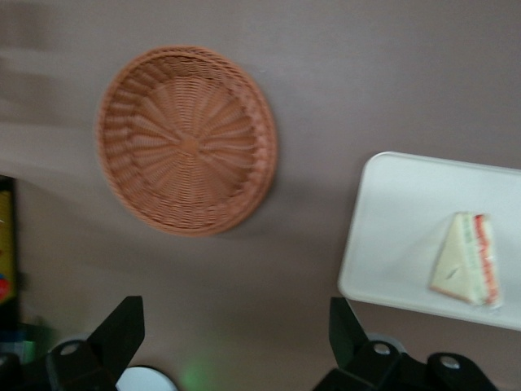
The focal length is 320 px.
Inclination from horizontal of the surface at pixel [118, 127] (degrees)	57
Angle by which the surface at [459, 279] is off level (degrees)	1
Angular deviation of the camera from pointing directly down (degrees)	16
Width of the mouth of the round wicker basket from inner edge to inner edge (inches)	11
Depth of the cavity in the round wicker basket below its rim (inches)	2
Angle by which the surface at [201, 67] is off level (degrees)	62
